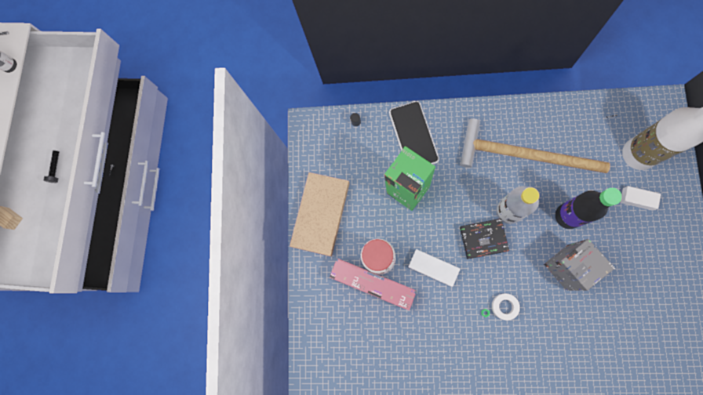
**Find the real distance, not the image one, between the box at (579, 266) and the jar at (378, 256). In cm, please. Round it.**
My estimate is 39 centimetres.

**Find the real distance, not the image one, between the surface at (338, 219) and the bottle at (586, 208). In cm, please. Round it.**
My estimate is 51 centimetres.

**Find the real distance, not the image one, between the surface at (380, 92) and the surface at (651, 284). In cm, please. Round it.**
My estimate is 116 centimetres.

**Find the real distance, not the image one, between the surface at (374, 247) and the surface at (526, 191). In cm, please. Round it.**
My estimate is 31 centimetres.

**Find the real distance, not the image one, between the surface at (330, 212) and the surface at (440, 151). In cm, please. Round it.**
My estimate is 29 centimetres.

